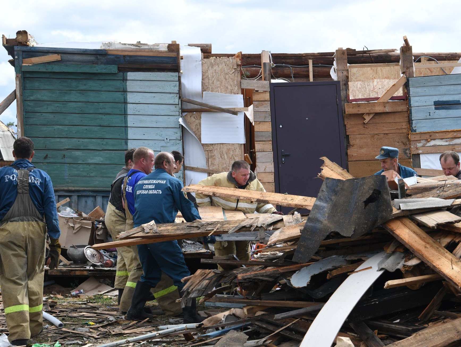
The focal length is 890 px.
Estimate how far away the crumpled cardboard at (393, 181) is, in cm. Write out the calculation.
Endpoints: (380, 174), (409, 187)
Real size ≈ 33.4 cm
Size in pixels = √((409 - 380)² + (187 - 174)²) = 32 px
Depth = focal length · real size / size in pixels = 890 · 33.4 / 32 = 928.9 cm
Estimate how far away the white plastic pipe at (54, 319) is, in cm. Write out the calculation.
Endpoints: (42, 312), (63, 326)
Real size ≈ 29.6 cm
Size in pixels = √((63 - 42)² + (326 - 312)²) = 25 px
Depth = focal length · real size / size in pixels = 890 · 29.6 / 25 = 1053.8 cm
